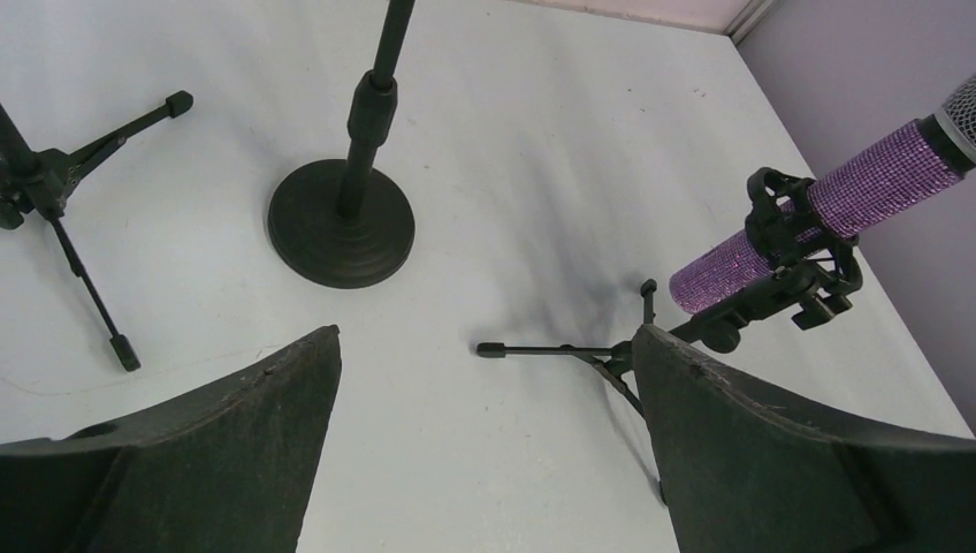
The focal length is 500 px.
> Where does the round-base stand near x=347, y=254 sit laterally compared with the fingertips?
Left by 104 millimeters
> What is the separation between the fingertips and the purple microphone?
About 265 millimeters
> How far ahead along the tool axis is the round-base stand near x=347, y=254 from the TCP?
About 166 millimeters
> The gripper tips — how far from the shock-mount stand near x=42, y=175?
About 298 millimeters
